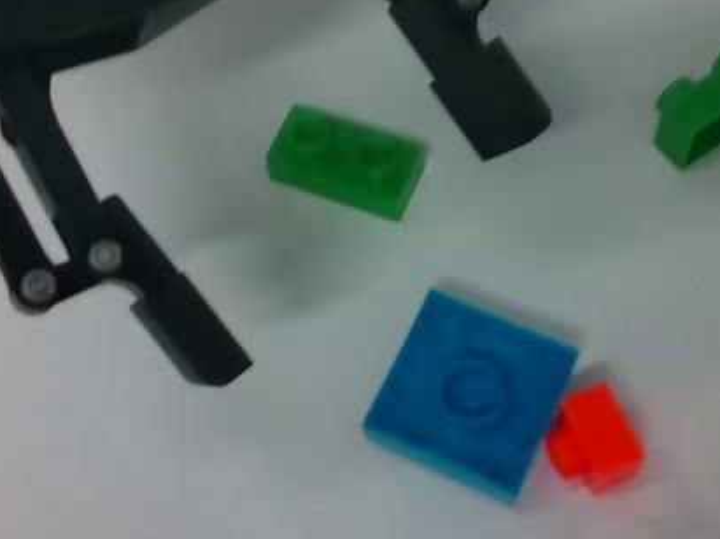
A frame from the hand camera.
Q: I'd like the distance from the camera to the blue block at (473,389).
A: 20.0 cm.
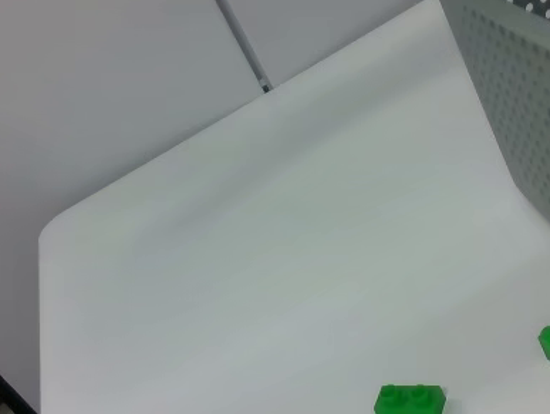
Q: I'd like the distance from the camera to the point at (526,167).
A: 44.8 cm.
